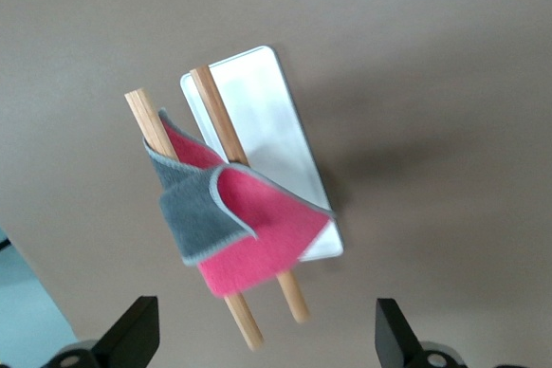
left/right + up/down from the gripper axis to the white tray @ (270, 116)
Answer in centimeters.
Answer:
1.2 cm to the left, 9.5 cm up
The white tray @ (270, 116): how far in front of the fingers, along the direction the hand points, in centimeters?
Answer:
approximately 22.6 cm
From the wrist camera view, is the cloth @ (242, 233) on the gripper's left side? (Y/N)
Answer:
Y
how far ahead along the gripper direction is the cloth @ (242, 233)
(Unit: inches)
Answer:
approximately 4.6 in
